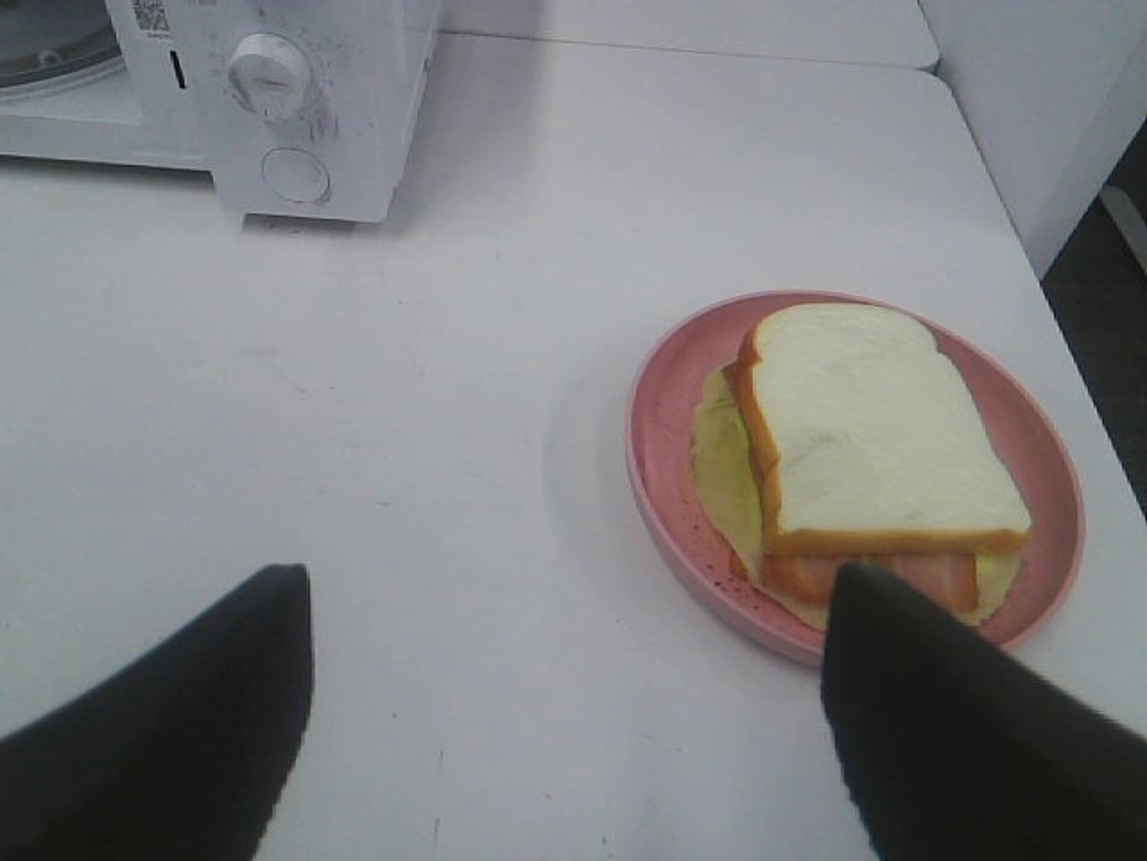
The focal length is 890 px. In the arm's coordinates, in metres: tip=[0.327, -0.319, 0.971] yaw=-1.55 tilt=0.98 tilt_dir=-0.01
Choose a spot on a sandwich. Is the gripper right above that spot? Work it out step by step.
Sandwich: at (880, 433)
Going straight down, the gripper lands: below the image
Gap right in the image ~ 0.153 m
Gap up in the image ~ 0.171 m
Image right, in the arm's axes = (cos(yaw), sin(yaw)) = (cos(-1.55), sin(-1.55)) = (0.021, -1.000)
Image up, in the arm's axes = (-sin(yaw), cos(yaw)) = (1.000, 0.021)
Move = gap right * image right + gap up * image up = 0.153 * (0.021, -1.000) + 0.171 * (1.000, 0.021) = (0.174, -0.149) m
Goal = tip + move = (0.327, -0.319) + (0.174, -0.149) = (0.501, -0.468) m
Length of the move = sqrt(0.174**2 + (-0.149)**2) = 0.229 m
Lined up (within 0.02 m)? 0.229 >= 0.02, so no
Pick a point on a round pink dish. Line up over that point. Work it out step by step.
Round pink dish: at (649, 470)
Going straight down, the gripper lands: below the image
Gap right in the image ~ 0.057 m
Gap up in the image ~ 0.173 m
Image right, in the arm's axes = (cos(yaw), sin(yaw)) = (cos(-1.55), sin(-1.55)) = (0.021, -1.000)
Image up, in the arm's axes = (-sin(yaw), cos(yaw)) = (1.000, 0.021)
Move = gap right * image right + gap up * image up = 0.057 * (0.021, -1.000) + 0.173 * (1.000, 0.021) = (0.174, -0.053) m
Goal = tip + move = (0.327, -0.319) + (0.174, -0.053) = (0.501, -0.372) m
Length of the move = sqrt(0.174**2 + (-0.053)**2) = 0.182 m
Lined up to begin with (within 0.02 m)? 0.182 >= 0.02, so no
